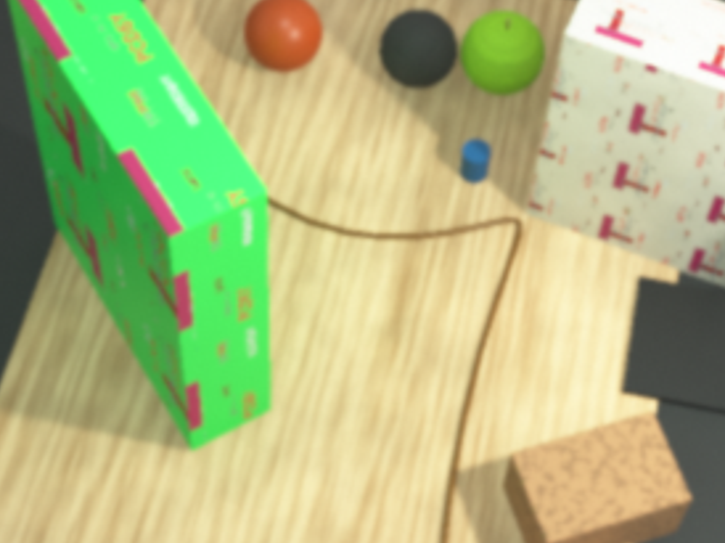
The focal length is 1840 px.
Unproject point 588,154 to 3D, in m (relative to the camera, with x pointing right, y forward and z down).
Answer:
(0.147, 1.192, -0.076)

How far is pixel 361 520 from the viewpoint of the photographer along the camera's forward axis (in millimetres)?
1164

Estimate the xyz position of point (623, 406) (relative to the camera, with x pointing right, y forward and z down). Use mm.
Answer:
(172, 1209, 89)

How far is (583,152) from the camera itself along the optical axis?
1192mm

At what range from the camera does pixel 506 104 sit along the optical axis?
1326 mm

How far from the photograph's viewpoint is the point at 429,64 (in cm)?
128.9

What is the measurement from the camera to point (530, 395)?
1.211 meters

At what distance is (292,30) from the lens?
1288 mm

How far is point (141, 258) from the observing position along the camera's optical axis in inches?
41.06

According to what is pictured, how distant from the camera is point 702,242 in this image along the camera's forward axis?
1.223m

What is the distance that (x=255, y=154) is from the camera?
1297mm

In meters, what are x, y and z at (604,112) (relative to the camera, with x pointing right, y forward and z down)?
(0.152, 1.148, -0.099)
